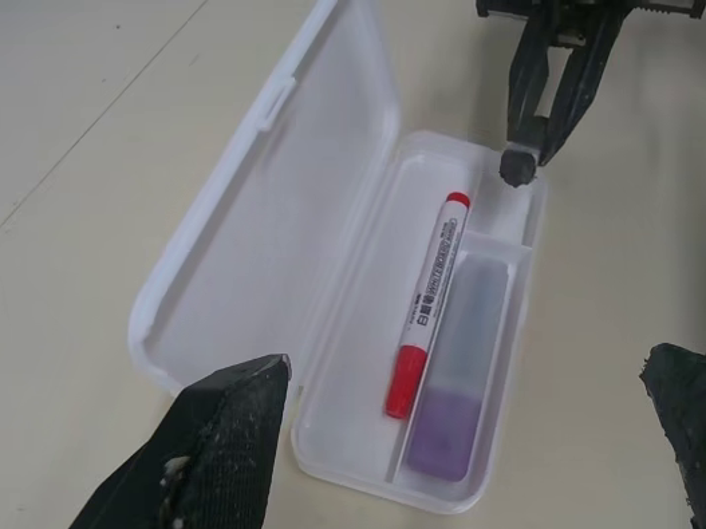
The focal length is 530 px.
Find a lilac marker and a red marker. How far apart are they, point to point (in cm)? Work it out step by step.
Lilac marker: pixel (446, 415), depth ≈ 23.5 cm
Red marker: pixel (434, 277), depth ≈ 25.8 cm
Difference in the image plane ≈ 6.3 cm
Depth difference = 25.8 - 23.5 = 2.3 cm
Straight-line distance = √(difference in the image plane² + depth difference²) = √(6.3² + 2.3²) = 6.7 cm
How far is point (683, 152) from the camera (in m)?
0.329
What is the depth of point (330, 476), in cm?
22.3
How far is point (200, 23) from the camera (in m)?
0.342
